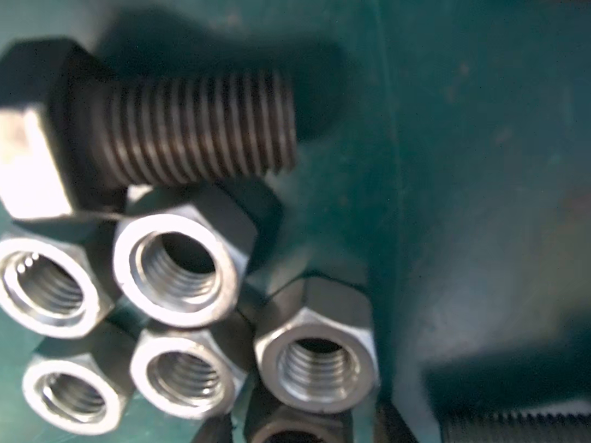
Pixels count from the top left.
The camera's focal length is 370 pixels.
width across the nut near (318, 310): 23 mm
